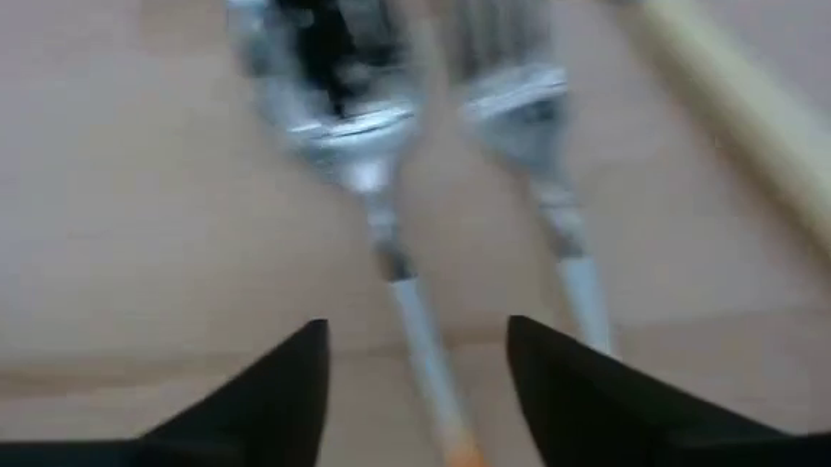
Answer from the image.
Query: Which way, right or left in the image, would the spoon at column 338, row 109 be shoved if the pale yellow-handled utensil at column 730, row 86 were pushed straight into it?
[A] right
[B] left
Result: [B] left
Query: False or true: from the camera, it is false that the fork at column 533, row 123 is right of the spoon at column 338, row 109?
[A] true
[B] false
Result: [B] false
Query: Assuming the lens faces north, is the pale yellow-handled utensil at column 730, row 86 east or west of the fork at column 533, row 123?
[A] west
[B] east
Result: [B] east
